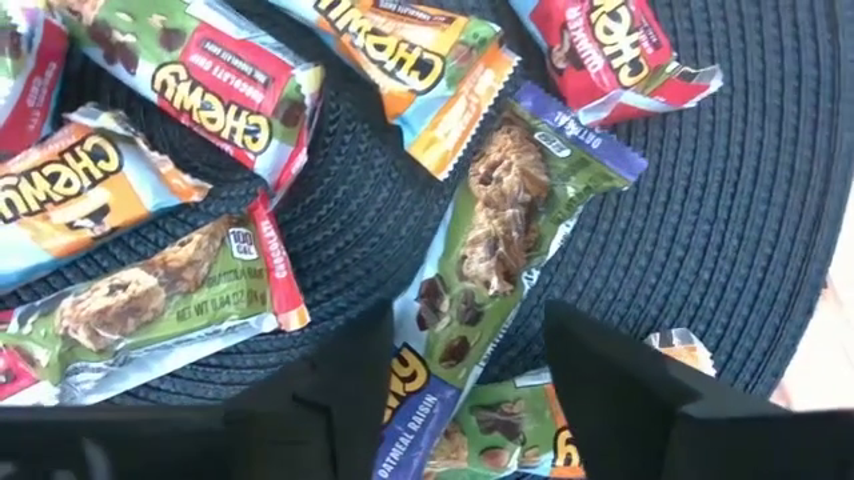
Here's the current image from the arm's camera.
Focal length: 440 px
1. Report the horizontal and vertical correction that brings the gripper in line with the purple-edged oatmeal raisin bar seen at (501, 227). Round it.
The offset is 1 cm to the right and 2 cm up.
